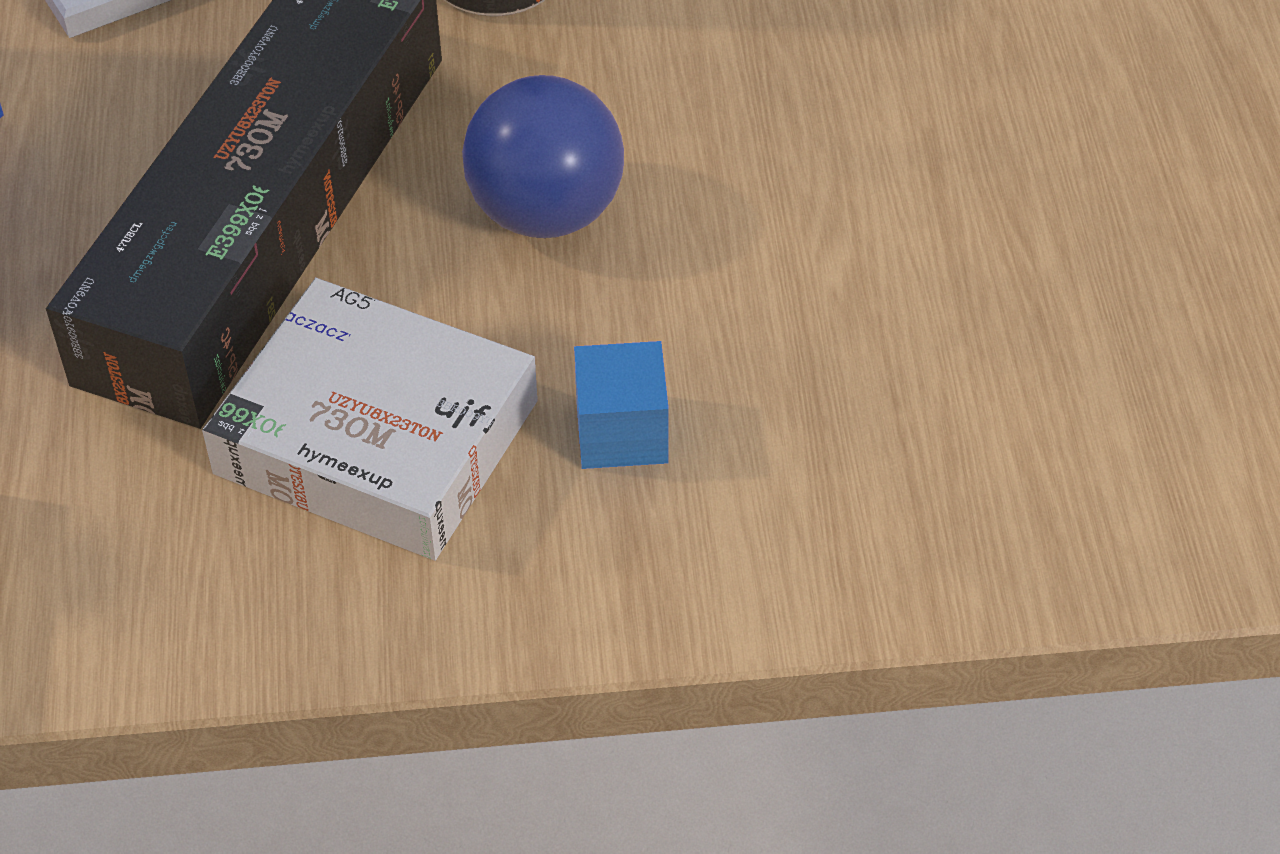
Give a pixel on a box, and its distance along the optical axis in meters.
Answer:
(372,417), 0.771 meters

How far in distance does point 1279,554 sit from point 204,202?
37.3 cm

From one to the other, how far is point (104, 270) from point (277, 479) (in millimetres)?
93

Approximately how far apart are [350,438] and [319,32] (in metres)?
0.175

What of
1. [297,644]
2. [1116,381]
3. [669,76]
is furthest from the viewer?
[669,76]

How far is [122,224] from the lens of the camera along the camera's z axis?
802 millimetres

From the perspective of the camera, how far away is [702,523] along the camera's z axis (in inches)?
30.52

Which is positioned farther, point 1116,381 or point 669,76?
point 669,76

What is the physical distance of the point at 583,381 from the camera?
2.543ft

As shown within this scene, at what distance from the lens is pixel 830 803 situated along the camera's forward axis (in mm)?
1788

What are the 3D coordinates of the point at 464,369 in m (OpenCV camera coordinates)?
(-0.058, -0.019, 0.784)

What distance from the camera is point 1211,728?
1826mm

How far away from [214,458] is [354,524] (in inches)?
2.05

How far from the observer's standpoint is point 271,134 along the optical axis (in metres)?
0.828

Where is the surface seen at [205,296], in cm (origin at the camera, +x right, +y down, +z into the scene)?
(-14.2, -4.3, 78.2)

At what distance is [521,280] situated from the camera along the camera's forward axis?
0.841m

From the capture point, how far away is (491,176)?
0.818m

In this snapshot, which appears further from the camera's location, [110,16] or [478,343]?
[110,16]
